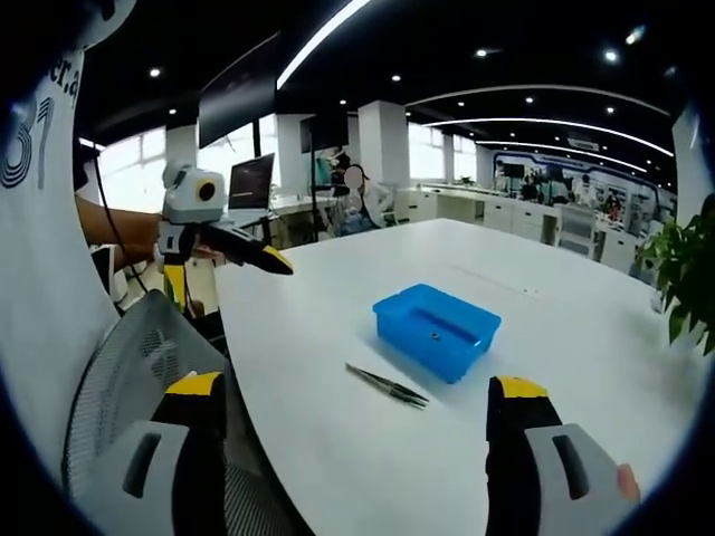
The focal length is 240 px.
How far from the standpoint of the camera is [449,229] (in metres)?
1.029

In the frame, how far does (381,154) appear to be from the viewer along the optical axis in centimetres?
385.7

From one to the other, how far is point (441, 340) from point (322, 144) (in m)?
1.936

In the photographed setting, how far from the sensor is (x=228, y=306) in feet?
1.503

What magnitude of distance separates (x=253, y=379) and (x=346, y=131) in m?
1.946

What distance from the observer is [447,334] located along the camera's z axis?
357 mm

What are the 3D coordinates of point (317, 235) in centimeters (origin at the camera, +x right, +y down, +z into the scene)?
(-40.0, -36.6, 222.3)

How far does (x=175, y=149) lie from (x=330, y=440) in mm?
4716

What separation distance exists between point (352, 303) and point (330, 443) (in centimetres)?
29.7

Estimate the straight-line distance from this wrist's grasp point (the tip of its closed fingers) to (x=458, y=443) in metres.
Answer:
0.163

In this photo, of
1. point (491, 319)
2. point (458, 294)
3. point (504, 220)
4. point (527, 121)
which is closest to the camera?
point (491, 319)

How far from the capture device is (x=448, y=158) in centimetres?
519.8

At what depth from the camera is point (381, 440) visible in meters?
0.199

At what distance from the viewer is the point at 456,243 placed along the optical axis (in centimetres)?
81.9

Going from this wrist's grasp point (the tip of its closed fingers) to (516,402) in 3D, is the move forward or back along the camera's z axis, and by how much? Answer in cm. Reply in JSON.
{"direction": "back", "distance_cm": 5.5}

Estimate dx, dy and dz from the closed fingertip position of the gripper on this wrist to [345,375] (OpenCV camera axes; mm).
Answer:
(-22, 74, 166)

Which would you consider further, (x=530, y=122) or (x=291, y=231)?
(x=530, y=122)

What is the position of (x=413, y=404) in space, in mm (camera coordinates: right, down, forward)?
(64, 154, 241)

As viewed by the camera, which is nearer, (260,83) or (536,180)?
(260,83)

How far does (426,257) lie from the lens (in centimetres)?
69.4

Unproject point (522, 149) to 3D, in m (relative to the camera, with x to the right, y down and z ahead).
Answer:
(4.295, -3.279, 4.487)

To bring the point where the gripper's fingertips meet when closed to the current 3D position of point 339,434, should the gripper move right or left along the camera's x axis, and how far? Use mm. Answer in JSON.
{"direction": "left", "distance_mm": 26}

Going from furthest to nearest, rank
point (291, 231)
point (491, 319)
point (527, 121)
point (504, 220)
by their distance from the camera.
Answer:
point (527, 121) → point (291, 231) → point (504, 220) → point (491, 319)

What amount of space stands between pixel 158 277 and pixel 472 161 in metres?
7.257

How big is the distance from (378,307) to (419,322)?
8.9 cm

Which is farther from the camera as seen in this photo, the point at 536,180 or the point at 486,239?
the point at 536,180

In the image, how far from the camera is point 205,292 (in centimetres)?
206.7
